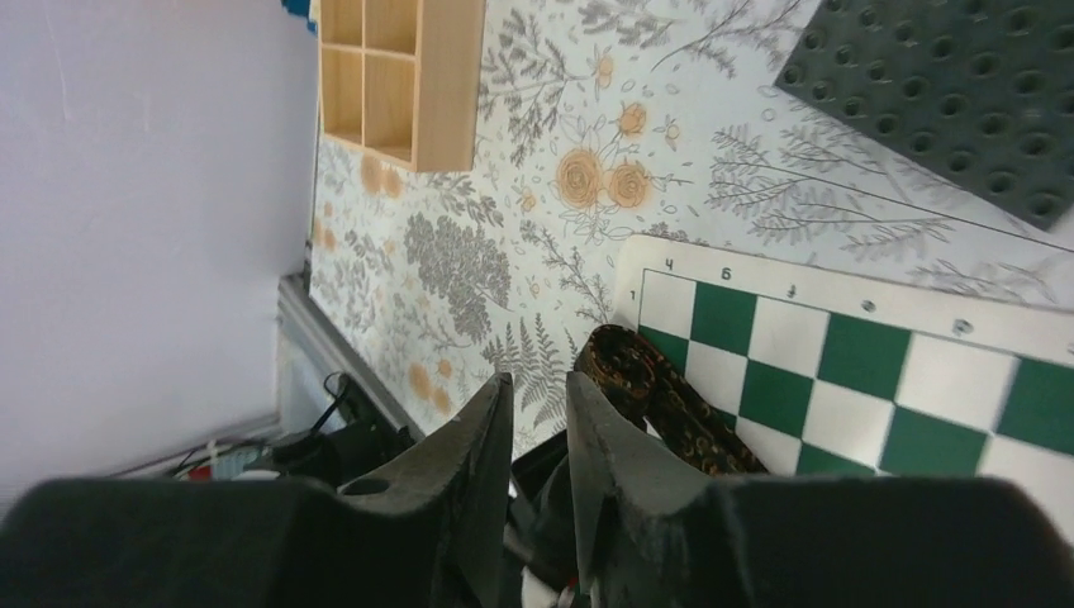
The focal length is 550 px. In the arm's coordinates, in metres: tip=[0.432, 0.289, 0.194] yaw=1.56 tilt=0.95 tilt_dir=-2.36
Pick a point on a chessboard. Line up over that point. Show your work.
Chessboard: at (870, 376)
Spot straight below the gripper: (804, 273)
Gap right in the image ~ 0.037 m
Gap up in the image ~ -0.047 m
Image right, in the arm's axes = (cos(yaw), sin(yaw)) = (cos(1.56), sin(1.56)) = (0.011, 1.000)
Image up, in the arm's axes = (-sin(yaw), cos(yaw)) = (-1.000, 0.011)
Move = gap right * image right + gap up * image up = 0.037 * (0.011, 1.000) + (-0.047) * (-1.000, 0.011) = (0.047, 0.036) m
Target = tip + move = (0.432, 0.289) + (0.047, 0.036) = (0.479, 0.325) m
Length of the move = sqrt(0.047**2 + 0.036**2) = 0.059 m
Lined up already (within 0.02 m)? 0.059 >= 0.02, so no
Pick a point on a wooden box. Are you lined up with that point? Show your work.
Wooden box: at (400, 44)
Spot straight below the gripper: (804, 273)
Gap right in the image ~ -0.304 m
Gap up in the image ~ 0.145 m
Image right, in the arm's axes = (cos(yaw), sin(yaw)) = (cos(1.56), sin(1.56)) = (0.011, 1.000)
Image up, in the arm's axes = (-sin(yaw), cos(yaw)) = (-1.000, 0.011)
Move = gap right * image right + gap up * image up = -0.304 * (0.011, 1.000) + 0.145 * (-1.000, 0.011) = (-0.148, -0.302) m
Target = tip + move = (0.432, 0.289) + (-0.148, -0.302) = (0.284, -0.013) m
Length of the move = sqrt((-0.148)**2 + (-0.302)**2) = 0.336 m
Lined up (within 0.02 m)? 0.336 >= 0.02, so no
